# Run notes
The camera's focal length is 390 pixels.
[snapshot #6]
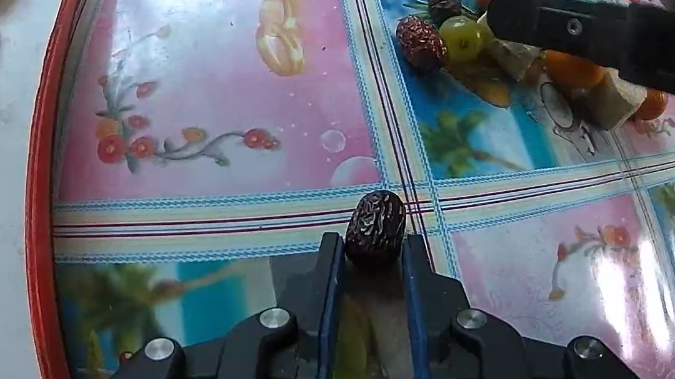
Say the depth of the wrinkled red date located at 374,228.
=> About 121 millimeters.
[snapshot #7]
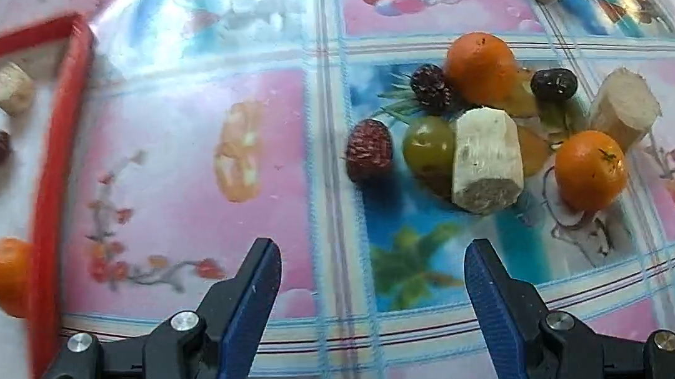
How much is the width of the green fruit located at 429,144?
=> Best guess: 22 millimeters.
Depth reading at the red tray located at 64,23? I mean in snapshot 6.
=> Around 110 millimeters.
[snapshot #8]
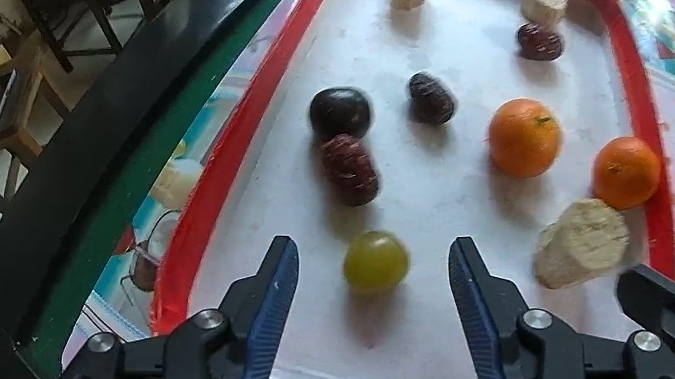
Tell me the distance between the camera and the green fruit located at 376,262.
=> Around 132 millimeters.
